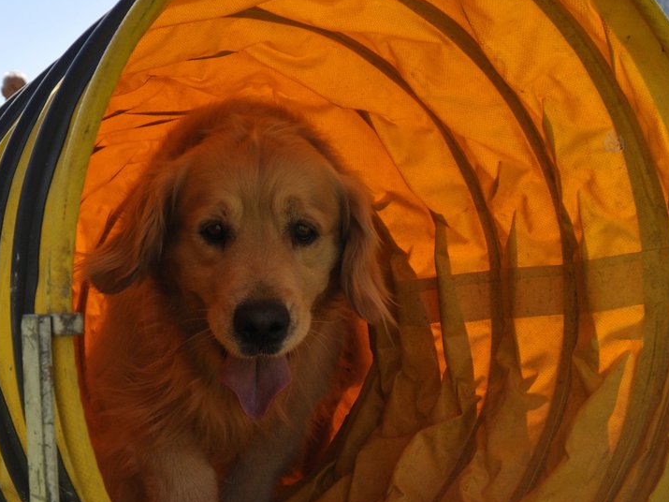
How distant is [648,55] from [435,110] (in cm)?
110

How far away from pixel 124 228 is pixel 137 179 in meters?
0.49

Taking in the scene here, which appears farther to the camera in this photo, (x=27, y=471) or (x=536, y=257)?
(x=536, y=257)

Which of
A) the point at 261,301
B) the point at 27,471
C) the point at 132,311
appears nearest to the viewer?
the point at 27,471

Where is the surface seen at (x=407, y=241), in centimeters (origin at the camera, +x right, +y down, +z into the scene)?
(31, -4, 402)

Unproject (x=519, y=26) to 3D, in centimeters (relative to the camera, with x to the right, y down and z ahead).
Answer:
(57, -69, 305)

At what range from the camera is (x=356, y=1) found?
337 cm

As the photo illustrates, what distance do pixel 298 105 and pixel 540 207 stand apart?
122 cm

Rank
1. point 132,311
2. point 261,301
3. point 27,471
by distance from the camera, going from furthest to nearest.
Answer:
point 132,311 > point 261,301 > point 27,471

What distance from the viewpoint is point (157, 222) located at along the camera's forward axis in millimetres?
3052

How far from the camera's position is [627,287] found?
3004 mm

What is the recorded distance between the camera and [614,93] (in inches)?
116

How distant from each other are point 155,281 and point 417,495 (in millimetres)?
1183

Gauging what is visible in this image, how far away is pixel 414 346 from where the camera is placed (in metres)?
3.77

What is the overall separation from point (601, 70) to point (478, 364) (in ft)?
3.97

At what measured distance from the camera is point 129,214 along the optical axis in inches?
124

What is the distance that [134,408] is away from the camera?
3.00m

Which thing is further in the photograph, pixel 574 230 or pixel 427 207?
pixel 427 207

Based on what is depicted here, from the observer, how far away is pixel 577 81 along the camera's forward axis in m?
3.04

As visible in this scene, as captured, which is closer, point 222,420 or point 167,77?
point 222,420

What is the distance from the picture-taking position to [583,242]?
10.5 feet

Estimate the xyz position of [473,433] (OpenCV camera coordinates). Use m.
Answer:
(0.51, 0.67, 3.41)

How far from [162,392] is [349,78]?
63.4 inches
